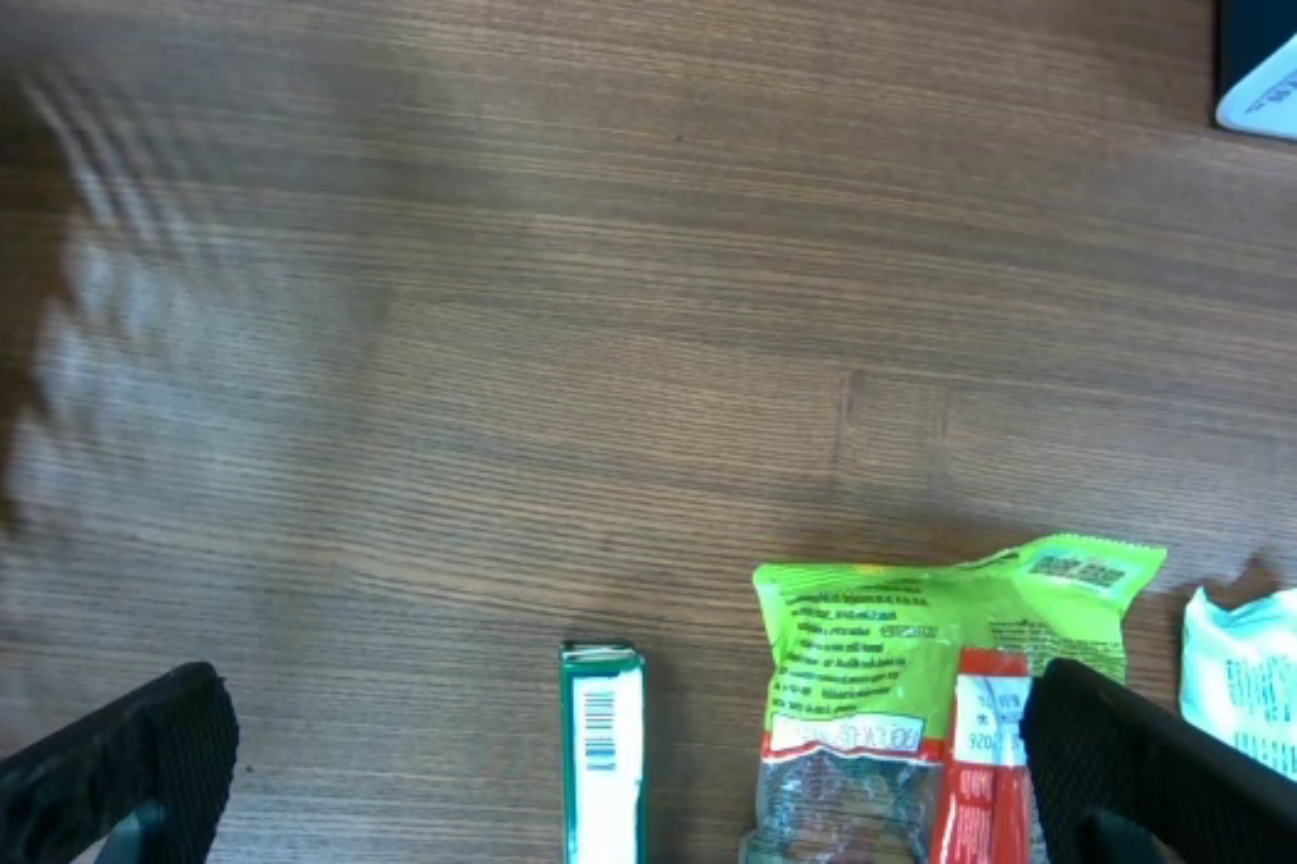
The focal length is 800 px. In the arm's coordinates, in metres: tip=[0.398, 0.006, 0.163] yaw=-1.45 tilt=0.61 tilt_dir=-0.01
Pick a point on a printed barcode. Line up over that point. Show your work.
Printed barcode: at (596, 700)
Going straight down, the gripper lands at: (581, 598)
Gap right in the picture ≈ 0.004 m
Gap up in the picture ≈ -0.027 m
Picture right, in the arm's axes = (cos(yaw), sin(yaw)) = (cos(-1.45), sin(-1.45)) = (0.121, -0.993)
Picture up, in the arm's axes = (-sin(yaw), cos(yaw)) = (0.993, 0.121)
Move = gap right * picture right + gap up * picture up = 0.004 * (0.121, -0.993) + (-0.027) * (0.993, 0.121) = (-0.026, -0.007) m
Goal = tip + move = (0.398, 0.006) + (-0.026, -0.007) = (0.372, -0.001) m
Length of the move = sqrt((-0.026)^2 + (-0.007)^2) = 0.027 m
Lined up to begin with (within 0.02 m)? 0.027 >= 0.02, so no
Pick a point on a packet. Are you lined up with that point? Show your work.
Packet: at (869, 626)
Going straight down, the gripper lands at: (581, 598)
Gap right in the picture ≈ 0.086 m
Gap up in the picture ≈ -0.005 m
Picture right, in the arm's axes = (cos(yaw), sin(yaw)) = (cos(-1.45), sin(-1.45)) = (0.121, -0.993)
Picture up, in the arm's axes = (-sin(yaw), cos(yaw)) = (0.993, 0.121)
Move = gap right * picture right + gap up * picture up = 0.086 * (0.121, -0.993) + (-0.005) * (0.993, 0.121) = (0.005, -0.086) m
Goal = tip + move = (0.398, 0.006) + (0.005, -0.086) = (0.403, -0.080) m
Length of the move = sqrt(0.005^2 + (-0.086)^2) = 0.086 m
Lined up (within 0.02 m)? 0.086 >= 0.02, so no
